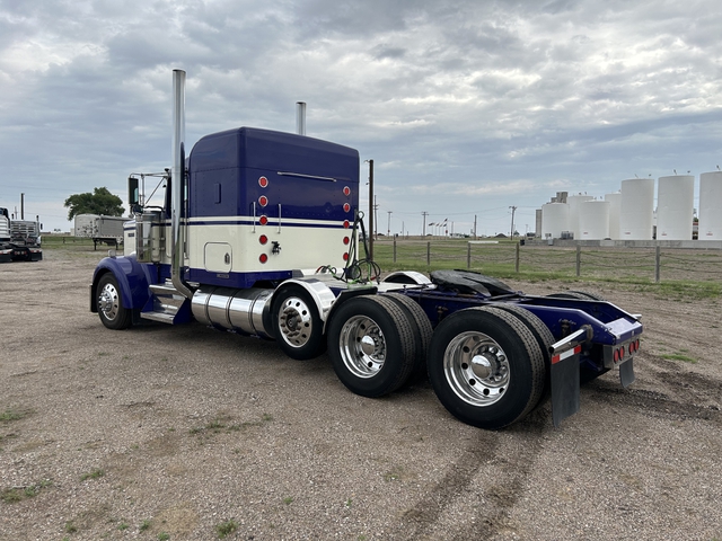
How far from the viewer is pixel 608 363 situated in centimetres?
436

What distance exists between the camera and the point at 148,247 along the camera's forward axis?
26.9 feet

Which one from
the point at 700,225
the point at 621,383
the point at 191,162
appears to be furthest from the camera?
the point at 700,225

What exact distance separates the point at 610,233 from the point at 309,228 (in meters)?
68.4

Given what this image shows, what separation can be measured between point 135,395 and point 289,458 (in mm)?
2235

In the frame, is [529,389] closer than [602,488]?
No

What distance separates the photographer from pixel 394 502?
10.5 ft

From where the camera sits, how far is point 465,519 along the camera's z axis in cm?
304

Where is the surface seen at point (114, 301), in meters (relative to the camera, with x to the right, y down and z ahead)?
(-3.98, 0.50, 8.54)

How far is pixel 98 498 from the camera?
3.23m

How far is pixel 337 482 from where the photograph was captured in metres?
3.44

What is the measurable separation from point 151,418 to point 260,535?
2.16 meters

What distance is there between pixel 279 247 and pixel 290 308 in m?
1.19

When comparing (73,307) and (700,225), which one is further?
(700,225)

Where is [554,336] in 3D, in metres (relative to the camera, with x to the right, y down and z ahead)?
(1.64, 0.56, 4.48)

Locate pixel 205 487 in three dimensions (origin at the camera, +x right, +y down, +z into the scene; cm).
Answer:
(-99, 139, 338)

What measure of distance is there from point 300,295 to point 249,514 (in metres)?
3.19

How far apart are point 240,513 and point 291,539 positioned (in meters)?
0.41

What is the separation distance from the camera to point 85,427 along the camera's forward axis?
437 centimetres

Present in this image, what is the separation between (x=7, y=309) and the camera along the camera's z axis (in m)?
11.3

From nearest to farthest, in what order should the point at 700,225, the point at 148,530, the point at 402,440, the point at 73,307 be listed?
the point at 148,530 < the point at 402,440 < the point at 73,307 < the point at 700,225

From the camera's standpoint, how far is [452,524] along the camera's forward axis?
2992mm
